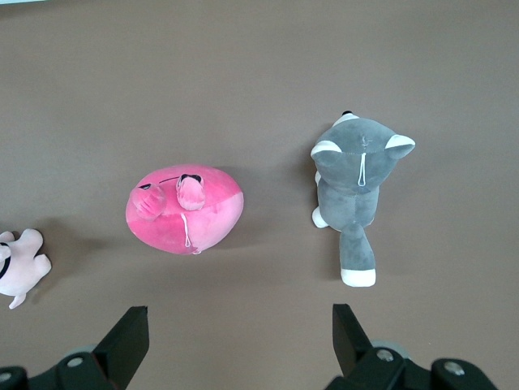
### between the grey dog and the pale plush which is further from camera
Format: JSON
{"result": "pale plush"}

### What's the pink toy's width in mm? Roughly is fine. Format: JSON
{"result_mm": 182}

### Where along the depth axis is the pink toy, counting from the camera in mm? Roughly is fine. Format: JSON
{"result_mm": 439}

